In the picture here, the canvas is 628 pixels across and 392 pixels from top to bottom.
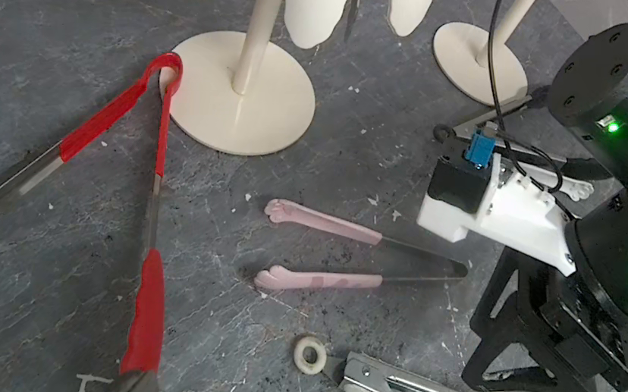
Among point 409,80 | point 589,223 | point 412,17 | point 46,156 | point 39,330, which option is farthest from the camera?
point 409,80

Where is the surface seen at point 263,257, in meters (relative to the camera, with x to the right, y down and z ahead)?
(-0.034, 0.041, 0.417)

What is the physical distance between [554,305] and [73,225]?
1.042 ft

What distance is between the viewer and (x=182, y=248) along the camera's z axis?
0.41 meters

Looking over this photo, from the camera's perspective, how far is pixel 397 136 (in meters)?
0.52

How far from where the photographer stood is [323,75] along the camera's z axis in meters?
0.53

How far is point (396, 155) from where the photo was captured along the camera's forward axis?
50.4cm

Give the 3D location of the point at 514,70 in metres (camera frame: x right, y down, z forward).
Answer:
(0.269, -0.157, 0.628)

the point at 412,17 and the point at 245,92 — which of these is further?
the point at 245,92

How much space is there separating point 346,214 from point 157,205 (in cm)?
15.0

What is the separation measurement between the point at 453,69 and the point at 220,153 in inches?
12.09

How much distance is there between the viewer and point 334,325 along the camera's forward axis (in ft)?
1.33

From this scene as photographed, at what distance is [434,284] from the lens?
0.45 meters

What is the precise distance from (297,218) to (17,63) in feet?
0.81

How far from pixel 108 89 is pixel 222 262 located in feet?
0.56

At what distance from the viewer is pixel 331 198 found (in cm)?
46.0

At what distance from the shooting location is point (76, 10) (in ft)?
1.58

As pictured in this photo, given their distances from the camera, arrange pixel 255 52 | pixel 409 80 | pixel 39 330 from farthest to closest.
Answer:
pixel 409 80 > pixel 255 52 > pixel 39 330

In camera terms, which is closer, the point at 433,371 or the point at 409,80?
the point at 433,371

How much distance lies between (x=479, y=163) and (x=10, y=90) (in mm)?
358

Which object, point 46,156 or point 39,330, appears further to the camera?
point 46,156

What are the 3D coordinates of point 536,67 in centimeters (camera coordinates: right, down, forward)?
(31.6, -17.0, 66.1)

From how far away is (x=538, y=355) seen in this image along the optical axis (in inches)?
11.21
